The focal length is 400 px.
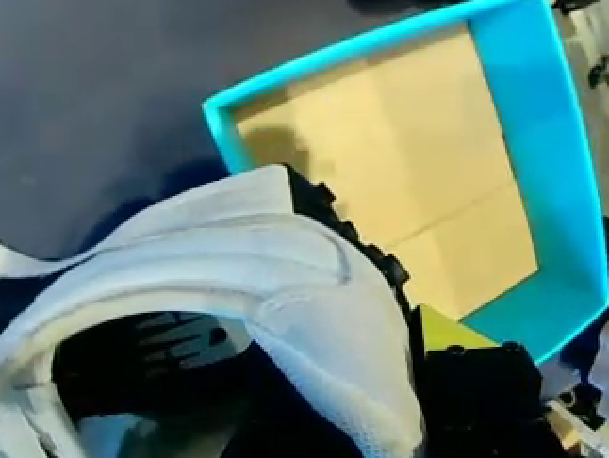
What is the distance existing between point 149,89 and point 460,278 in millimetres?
424

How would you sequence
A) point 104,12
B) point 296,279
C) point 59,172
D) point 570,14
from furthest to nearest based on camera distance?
point 570,14
point 59,172
point 104,12
point 296,279

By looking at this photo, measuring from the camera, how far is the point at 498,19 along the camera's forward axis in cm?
32.6

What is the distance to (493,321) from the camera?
1.500 feet

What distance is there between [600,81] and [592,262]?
1358 mm

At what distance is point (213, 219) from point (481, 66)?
39.7 cm

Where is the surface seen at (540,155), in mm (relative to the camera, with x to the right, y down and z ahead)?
(256, -76, 374)

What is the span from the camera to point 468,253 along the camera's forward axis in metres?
0.466

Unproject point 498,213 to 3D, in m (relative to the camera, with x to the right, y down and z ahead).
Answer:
(0.242, -0.014, 0.456)

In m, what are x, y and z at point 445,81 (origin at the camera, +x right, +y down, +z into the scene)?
(0.154, -0.163, 0.398)

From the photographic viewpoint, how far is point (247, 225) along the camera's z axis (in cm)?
11.3

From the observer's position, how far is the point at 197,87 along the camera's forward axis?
376 millimetres

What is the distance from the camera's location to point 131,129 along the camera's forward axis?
37.8 cm

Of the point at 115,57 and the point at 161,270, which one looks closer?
the point at 161,270

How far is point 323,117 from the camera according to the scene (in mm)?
396

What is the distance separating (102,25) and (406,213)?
398mm

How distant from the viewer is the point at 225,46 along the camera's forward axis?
367mm

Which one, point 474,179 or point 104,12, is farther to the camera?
point 474,179

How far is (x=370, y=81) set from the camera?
390mm

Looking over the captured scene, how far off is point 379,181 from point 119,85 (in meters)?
0.300

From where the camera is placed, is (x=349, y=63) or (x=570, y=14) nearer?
(x=349, y=63)

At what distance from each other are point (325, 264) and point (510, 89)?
14.99 inches

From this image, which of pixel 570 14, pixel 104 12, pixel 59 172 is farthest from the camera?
pixel 570 14
